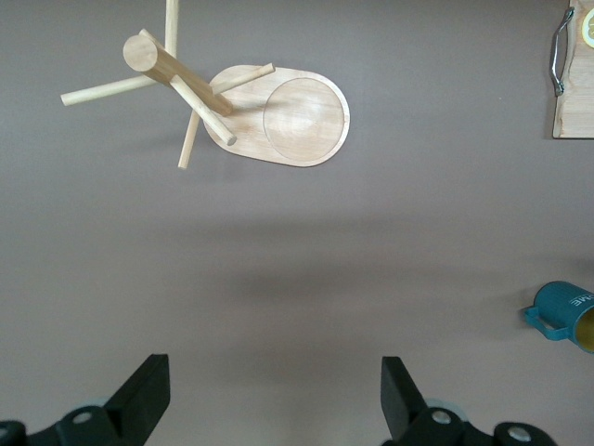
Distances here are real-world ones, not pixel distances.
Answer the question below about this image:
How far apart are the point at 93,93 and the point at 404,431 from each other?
1.092 feet

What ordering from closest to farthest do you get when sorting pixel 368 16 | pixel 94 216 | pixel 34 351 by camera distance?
pixel 368 16 < pixel 94 216 < pixel 34 351

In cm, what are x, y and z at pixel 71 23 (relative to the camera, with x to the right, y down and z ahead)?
(-32.7, -29.2, 51.2)

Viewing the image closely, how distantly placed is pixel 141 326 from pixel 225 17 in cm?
50.0

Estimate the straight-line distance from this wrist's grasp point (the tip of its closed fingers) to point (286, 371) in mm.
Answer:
486

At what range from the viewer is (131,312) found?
593 mm

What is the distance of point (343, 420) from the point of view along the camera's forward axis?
2.077 feet

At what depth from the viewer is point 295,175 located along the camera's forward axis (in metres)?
0.553

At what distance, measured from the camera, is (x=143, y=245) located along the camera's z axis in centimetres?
57.2

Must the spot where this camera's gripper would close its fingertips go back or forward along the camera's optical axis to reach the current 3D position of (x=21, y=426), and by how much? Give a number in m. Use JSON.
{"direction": "back", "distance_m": 0.064}

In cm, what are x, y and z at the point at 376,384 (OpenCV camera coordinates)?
(13.2, 27.2, 62.0)

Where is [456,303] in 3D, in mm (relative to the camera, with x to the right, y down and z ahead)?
(259, 126, 593)

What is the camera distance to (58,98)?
53.1cm

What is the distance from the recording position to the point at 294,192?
55.7 centimetres

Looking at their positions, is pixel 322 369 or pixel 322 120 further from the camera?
pixel 322 369

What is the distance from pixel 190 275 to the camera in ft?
1.908

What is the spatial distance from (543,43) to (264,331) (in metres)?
0.608

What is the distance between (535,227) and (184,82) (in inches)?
22.00

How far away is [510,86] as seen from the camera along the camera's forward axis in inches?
20.82

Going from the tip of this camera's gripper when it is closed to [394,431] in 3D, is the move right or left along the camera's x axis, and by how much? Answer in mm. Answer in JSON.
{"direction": "right", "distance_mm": 44}

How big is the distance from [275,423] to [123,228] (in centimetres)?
42.3

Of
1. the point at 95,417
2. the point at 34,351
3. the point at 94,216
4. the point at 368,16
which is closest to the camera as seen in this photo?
the point at 95,417

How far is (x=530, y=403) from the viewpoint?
2.067 feet

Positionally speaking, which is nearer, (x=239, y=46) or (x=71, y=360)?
(x=239, y=46)

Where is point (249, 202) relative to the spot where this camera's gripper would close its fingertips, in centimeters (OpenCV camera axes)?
(-6.8, -10.1, 39.6)

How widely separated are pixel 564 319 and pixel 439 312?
6.87 inches

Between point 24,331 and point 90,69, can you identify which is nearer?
point 90,69
